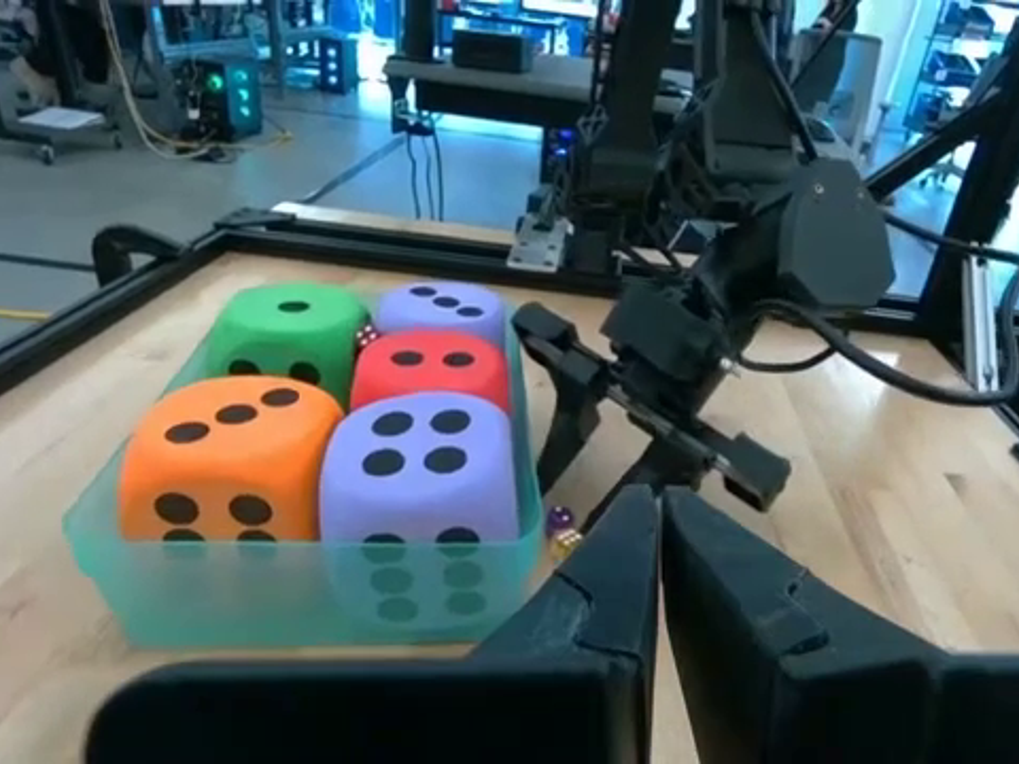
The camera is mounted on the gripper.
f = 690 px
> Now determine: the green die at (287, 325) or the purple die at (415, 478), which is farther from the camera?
The green die.
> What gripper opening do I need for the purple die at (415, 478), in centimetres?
7.7cm.
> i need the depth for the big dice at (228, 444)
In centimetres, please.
28.6cm.
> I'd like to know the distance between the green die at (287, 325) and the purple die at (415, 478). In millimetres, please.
168mm.
